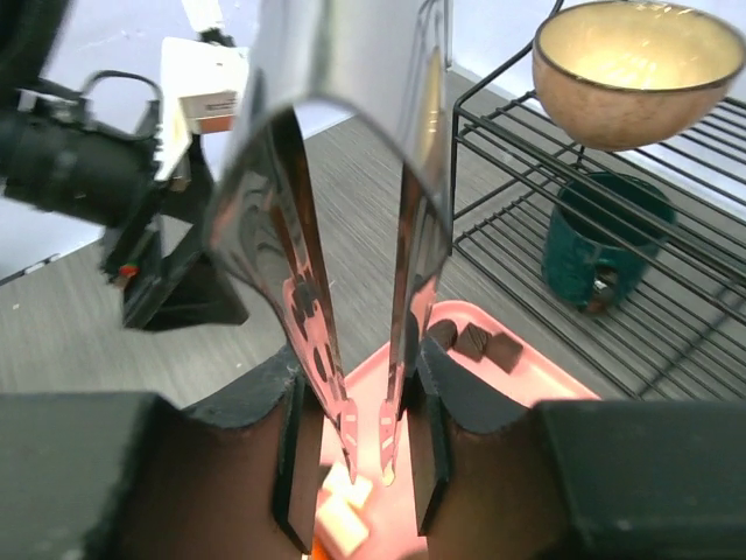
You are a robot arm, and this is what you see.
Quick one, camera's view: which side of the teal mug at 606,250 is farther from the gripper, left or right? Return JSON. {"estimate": "right"}
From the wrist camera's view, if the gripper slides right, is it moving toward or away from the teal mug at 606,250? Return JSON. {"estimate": "toward"}
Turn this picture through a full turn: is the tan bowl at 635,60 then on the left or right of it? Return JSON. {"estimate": "right"}
